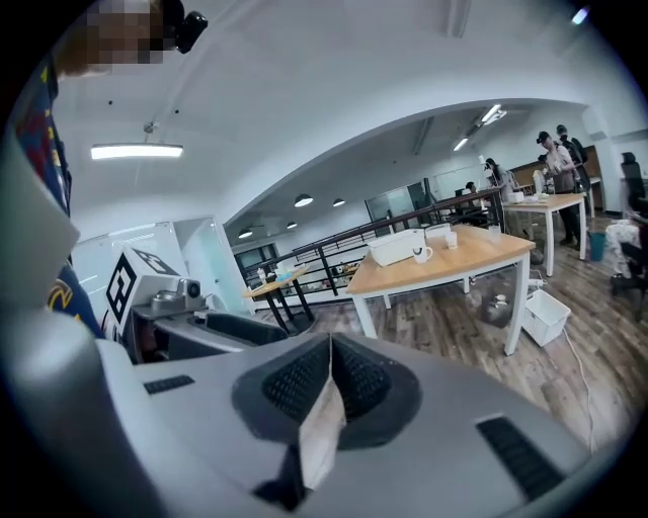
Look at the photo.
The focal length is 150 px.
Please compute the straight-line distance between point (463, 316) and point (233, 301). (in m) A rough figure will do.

4.1 m.

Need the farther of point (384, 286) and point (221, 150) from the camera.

Point (221, 150).

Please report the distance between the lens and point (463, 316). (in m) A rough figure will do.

1.1 m.

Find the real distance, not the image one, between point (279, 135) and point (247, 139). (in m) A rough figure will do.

0.8 m.

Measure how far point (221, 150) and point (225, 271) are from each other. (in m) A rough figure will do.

2.6 m.

